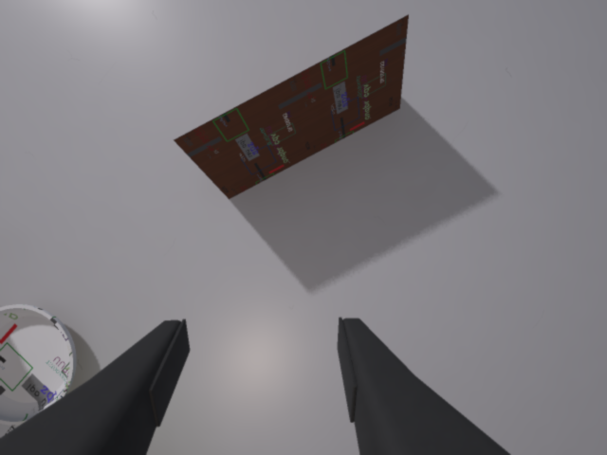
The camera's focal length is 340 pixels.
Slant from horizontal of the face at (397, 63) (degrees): 70°
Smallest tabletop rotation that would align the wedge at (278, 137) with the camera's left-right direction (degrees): 28°
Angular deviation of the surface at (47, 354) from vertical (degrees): 90°
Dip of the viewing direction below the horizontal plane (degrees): 86°
